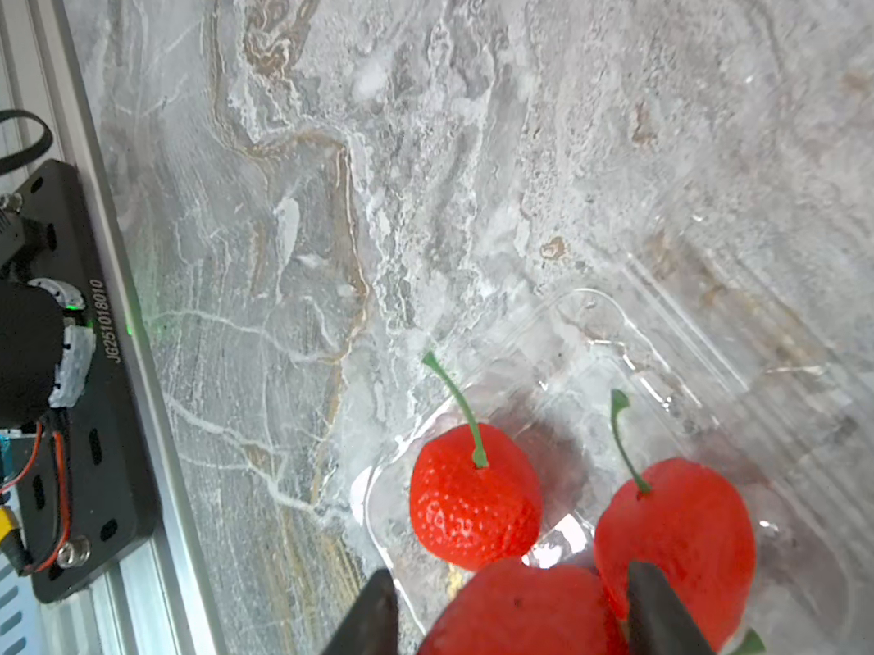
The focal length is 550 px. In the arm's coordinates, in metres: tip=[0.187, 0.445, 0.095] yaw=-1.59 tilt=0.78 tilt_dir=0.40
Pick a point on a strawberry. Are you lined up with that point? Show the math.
Strawberry: pixel (476, 502)
Where the gripper would land, going straight down: (521, 598)
Gap right in the picture ≈ -0.028 m
Gap up in the picture ≈ 0.008 m
Picture right, in the arm's axes = (cos(yaw), sin(yaw)) = (cos(-1.59), sin(-1.59)) = (-0.019, -1.000)
Picture up, in the arm's axes = (-sin(yaw), cos(yaw)) = (1.000, -0.019)
Move = gap right × picture right + gap up × picture up = -0.028 × (-0.019, -1.000) + 0.008 × (1.000, -0.019) = (0.009, 0.028) m
Goal = tip + move = (0.187, 0.445) + (0.009, 0.028) = (0.196, 0.473) m
Distance to move = √(0.009² + 0.028²) = 0.029 m
Lined up (within 0.02 m)? 0.029 ≥ 0.02, so no
